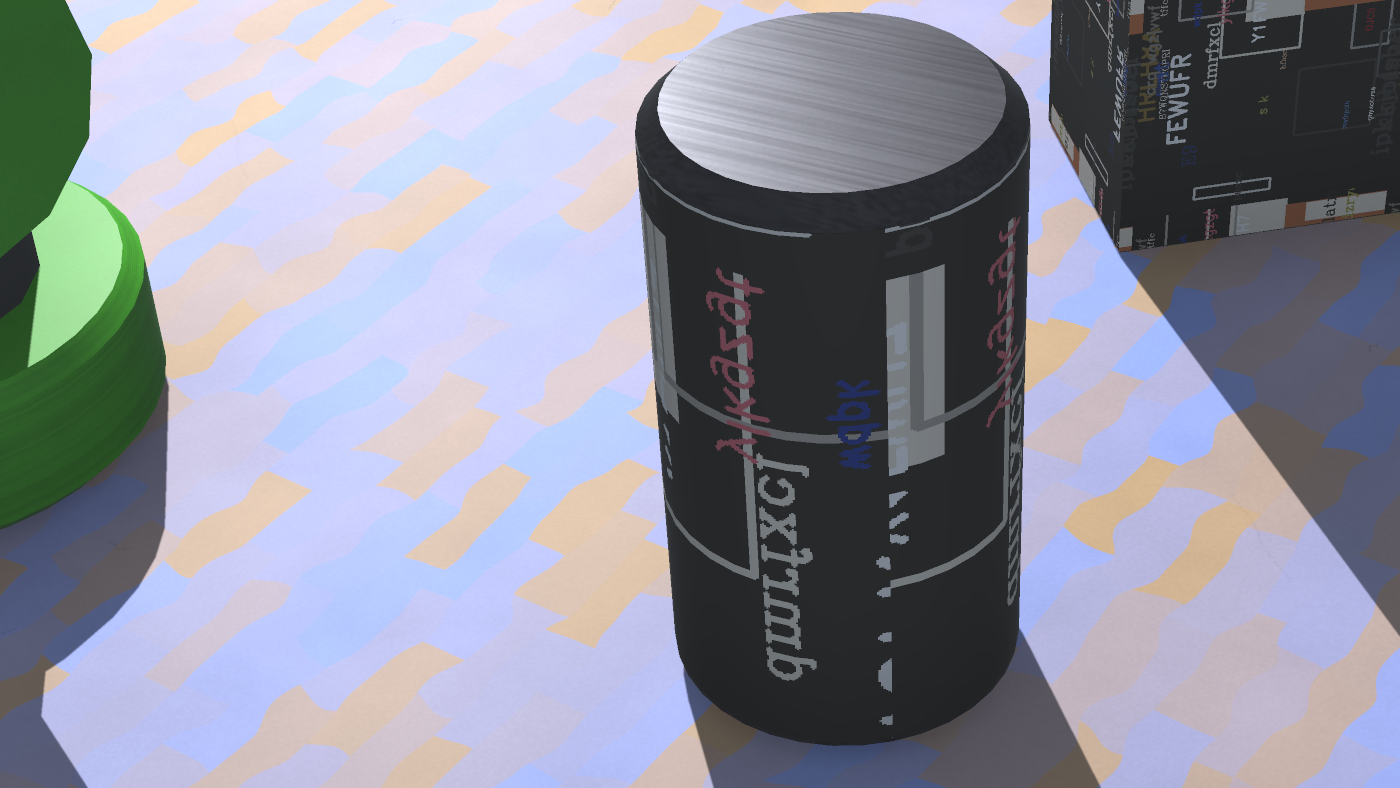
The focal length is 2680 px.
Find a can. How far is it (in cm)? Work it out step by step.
Pixel: (839, 369)
Endpoints: (654, 379), (1024, 379)
Apparent size = 1024 - 654 = 370 px
Real size ≈ 6.4 cm
Depth = focal length × real size / apparent size = 2680 × 6.4 / 370 = 46.4 cm
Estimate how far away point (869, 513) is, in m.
0.458
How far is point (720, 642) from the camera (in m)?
0.490
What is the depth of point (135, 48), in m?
0.722
